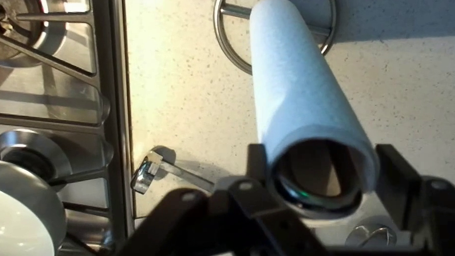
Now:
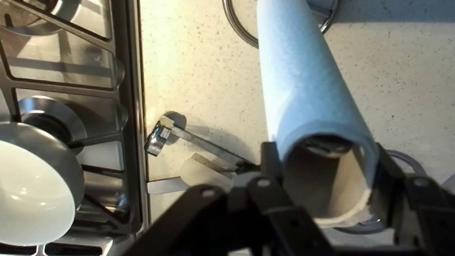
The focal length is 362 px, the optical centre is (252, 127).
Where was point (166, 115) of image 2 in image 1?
[154, 150]
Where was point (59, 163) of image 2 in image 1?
[38, 202]
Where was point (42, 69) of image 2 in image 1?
[25, 102]
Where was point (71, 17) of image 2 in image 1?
[55, 50]
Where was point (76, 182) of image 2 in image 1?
[57, 221]
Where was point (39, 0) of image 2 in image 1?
[21, 33]
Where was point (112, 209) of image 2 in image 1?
[97, 246]
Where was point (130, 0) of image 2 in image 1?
[116, 33]
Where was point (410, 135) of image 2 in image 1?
hidden
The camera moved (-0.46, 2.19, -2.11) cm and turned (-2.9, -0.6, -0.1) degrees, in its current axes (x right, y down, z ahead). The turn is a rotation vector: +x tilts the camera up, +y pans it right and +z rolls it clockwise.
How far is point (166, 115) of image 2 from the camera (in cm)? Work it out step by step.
Match in image 1: (154, 150)
Lens distortion: small
Without the rotation = (154, 150) rotated by (2.9, 0.6, 0.1) degrees = (158, 131)
Parallax in y = 131 - 115 = 16 px
Pixels from centre = 131 - 127 = 4 px
Depth = (focal length * move down - pixels from centre * move ahead) / parallax = (362 * 2.19 - 4 * (-2.11)) / 16 = (792.78 - (-8.44)) / 16 = 801.22 / 16 = 50.1 cm
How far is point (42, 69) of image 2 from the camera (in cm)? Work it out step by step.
Match in image 1: (25, 102)
Lens distortion: small
Without the rotation = (25, 102) rotated by (2.9, 0.6, 0.1) degrees = (29, 83)
Parallax in y = 83 - 69 = 14 px
Pixels from centre = 83 - 127 = -44 px
Depth = (focal length * move down - pixels from centre * move ahead) / parallax = (362 * 2.19 - (-44) * (-2.11)) / 14 = (792.78 - 92.84) / 14 = 699.94 / 14 = 50.0 cm
